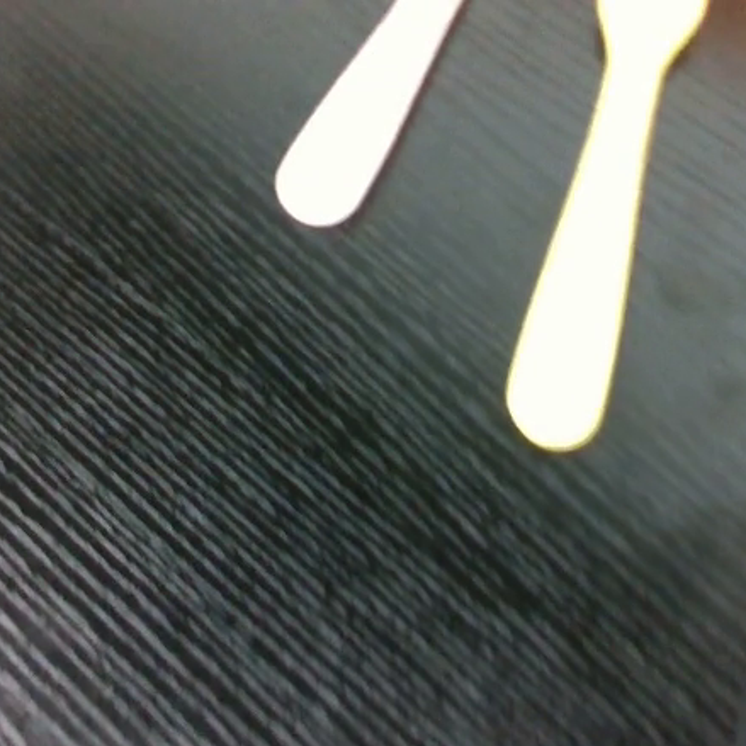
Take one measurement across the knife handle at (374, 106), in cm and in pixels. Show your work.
Actual span ≈ 2.3 cm
Edge pixels: (333, 83), (404, 124)
Span in pixels = √((404 - 333)² + (124 - 83)²) = 82 px
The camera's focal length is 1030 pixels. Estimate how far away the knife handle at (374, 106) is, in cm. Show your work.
Distance from the camera = focal length · actual span / span in pixels = 1030 · 2.3 / 82 = 28.9 cm
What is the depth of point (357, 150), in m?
0.277
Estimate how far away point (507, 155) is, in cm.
27.9
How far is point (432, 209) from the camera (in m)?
0.276
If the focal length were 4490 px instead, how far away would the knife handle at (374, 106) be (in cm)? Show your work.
Distance from the camera = focal length · actual span / span in pixels = 4490 · 2.3 / 82 = 125.9 cm
